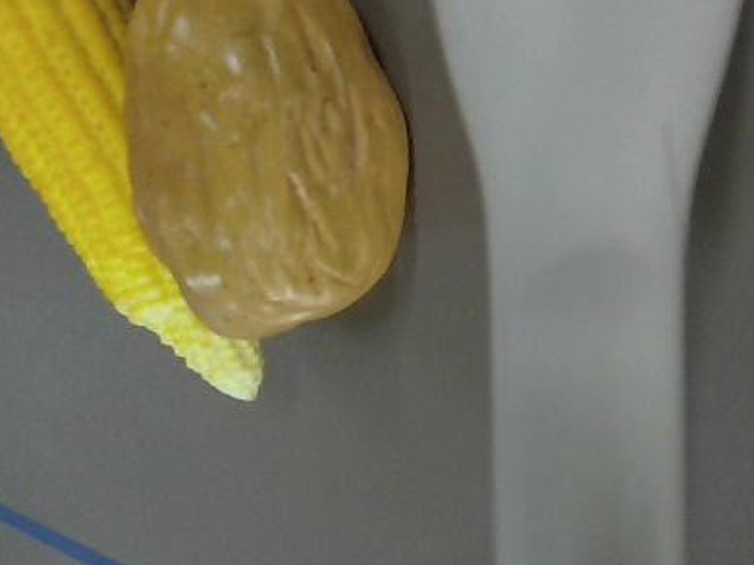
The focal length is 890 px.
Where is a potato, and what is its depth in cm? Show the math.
Pixel: (267, 126)
Opposite edges: (132, 173), (388, 87)
Apparent size = sqrt((388 - 132)**2 + (173 - 87)**2) = 270 px
Real size ~ 6.1 cm
Distance from the camera = focal length * real size / apparent size = 890 * 6.1 / 270 = 20.1 cm
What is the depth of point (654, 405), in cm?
15.8
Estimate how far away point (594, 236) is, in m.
0.149
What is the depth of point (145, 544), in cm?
35.1
